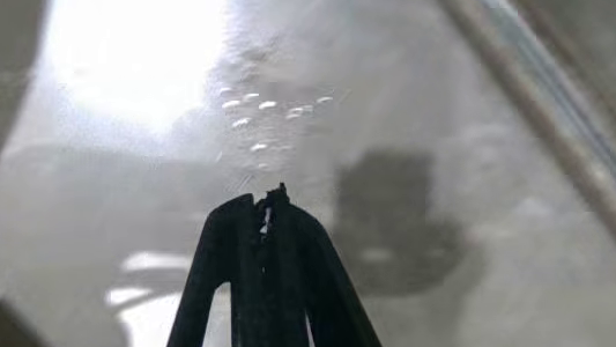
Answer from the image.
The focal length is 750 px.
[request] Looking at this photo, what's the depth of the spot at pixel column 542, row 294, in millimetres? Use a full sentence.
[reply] From the lens, the spot at pixel column 542, row 294 is about 610 mm away.
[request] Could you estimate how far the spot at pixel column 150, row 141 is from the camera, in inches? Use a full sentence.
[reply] Along the camera's viewing axis, the spot at pixel column 150, row 141 is 22.6 in out.
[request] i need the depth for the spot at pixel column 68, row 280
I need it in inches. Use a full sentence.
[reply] The spot at pixel column 68, row 280 sits 22.7 in from the camera.
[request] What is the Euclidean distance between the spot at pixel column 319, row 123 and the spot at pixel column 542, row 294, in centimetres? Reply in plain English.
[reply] Straight-line distance, the spot at pixel column 319, row 123 to the spot at pixel column 542, row 294: 22.1 cm.
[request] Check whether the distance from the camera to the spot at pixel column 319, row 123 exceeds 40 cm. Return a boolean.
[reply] true
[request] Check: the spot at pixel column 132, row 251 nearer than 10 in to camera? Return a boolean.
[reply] false
